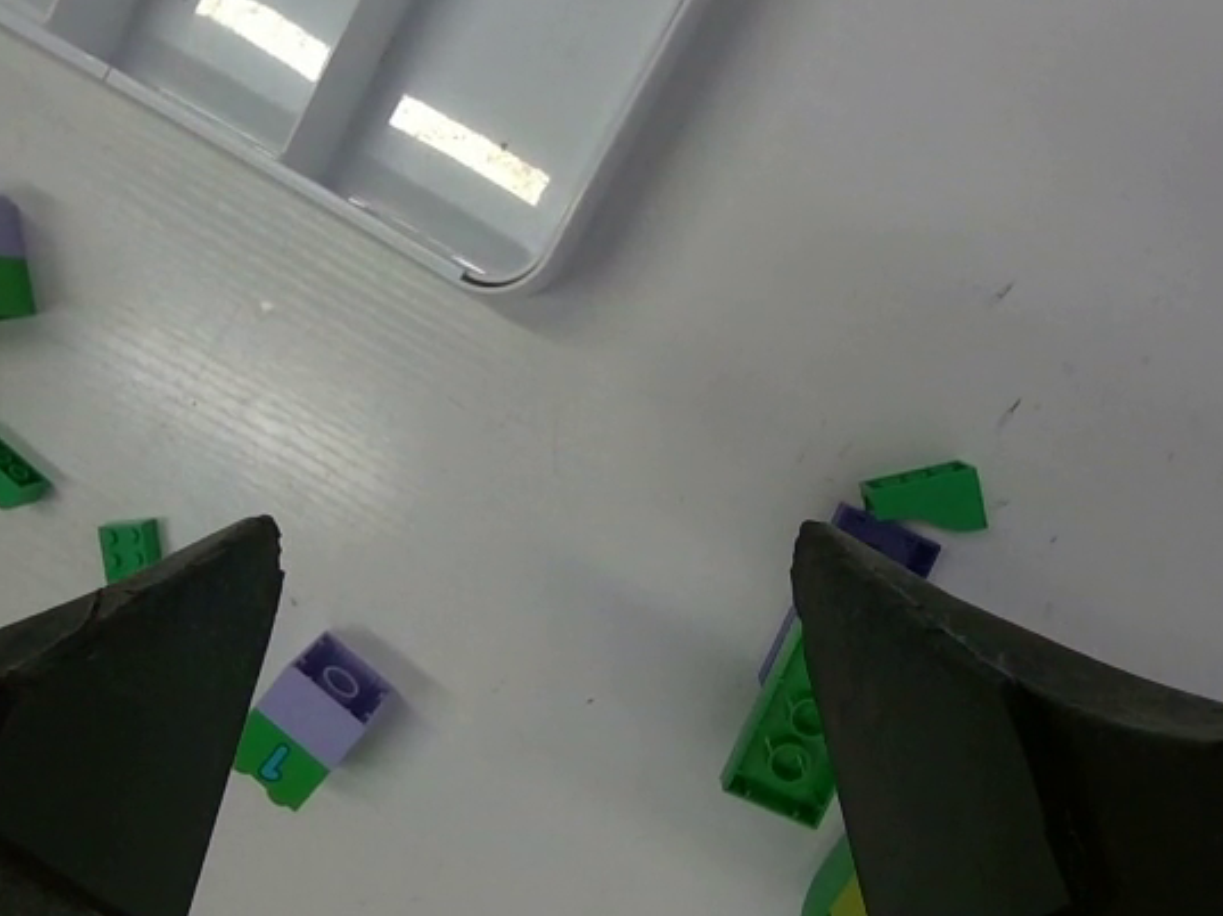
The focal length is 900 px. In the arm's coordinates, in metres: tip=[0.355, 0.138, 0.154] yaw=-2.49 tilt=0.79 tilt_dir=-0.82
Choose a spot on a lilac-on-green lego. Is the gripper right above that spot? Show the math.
Lilac-on-green lego: at (322, 714)
Spot straight below the gripper: (598, 446)
Error right in the picture ≈ -0.084 m
Error up in the picture ≈ -0.082 m
Picture right, in the arm's axes = (cos(yaw), sin(yaw)) = (cos(-2.49), sin(-2.49)) = (-0.795, -0.606)
Picture up, in the arm's axes = (-sin(yaw), cos(yaw)) = (0.606, -0.795)
Move = error right · picture right + error up · picture up = -0.084 · (-0.795, -0.606) + (-0.082) · (0.606, -0.795) = (0.017, 0.116) m
Goal = tip + move = (0.355, 0.138) + (0.017, 0.116) = (0.372, 0.254) m
Length of the move = √(0.017² + 0.116²) = 0.117 m
Lined up (within 0.02 m)? 0.117 ≥ 0.02, so no
